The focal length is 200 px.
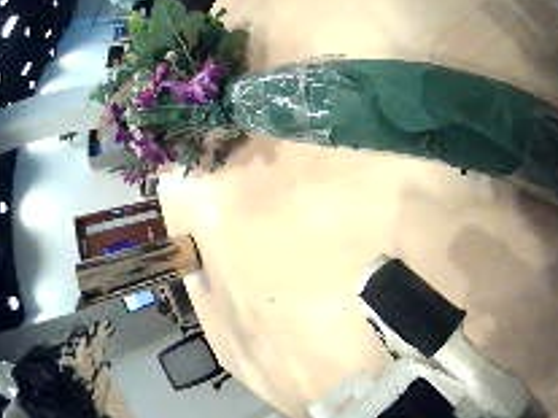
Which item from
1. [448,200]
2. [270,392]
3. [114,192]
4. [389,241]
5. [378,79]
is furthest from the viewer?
[114,192]

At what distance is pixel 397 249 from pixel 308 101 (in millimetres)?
106

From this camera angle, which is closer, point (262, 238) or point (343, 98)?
point (343, 98)

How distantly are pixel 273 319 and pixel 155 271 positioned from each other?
293 millimetres

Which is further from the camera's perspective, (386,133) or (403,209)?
(403,209)

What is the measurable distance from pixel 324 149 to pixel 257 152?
9.0 centimetres

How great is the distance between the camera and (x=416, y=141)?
0.063m

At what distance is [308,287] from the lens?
0.194 meters

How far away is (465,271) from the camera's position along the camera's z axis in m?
0.088

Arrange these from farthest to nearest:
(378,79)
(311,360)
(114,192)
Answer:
(114,192) → (311,360) → (378,79)

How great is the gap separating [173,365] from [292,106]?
2208 millimetres

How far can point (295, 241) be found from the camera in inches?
7.79

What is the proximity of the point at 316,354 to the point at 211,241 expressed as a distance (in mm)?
268

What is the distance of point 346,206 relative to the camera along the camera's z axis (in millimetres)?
148

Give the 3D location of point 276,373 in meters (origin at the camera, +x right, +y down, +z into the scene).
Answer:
(-0.008, 0.292, 0.297)

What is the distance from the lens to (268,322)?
0.896ft

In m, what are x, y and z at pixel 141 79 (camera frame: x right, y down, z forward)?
(-0.120, -0.113, 0.139)

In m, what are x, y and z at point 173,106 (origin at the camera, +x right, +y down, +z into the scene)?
(-0.075, -0.074, 0.129)

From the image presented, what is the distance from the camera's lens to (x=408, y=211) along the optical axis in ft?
0.371

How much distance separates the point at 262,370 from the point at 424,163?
0.445 m

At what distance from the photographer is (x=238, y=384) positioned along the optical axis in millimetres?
1708

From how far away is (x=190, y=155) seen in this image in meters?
0.186

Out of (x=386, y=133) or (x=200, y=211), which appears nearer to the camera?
(x=386, y=133)
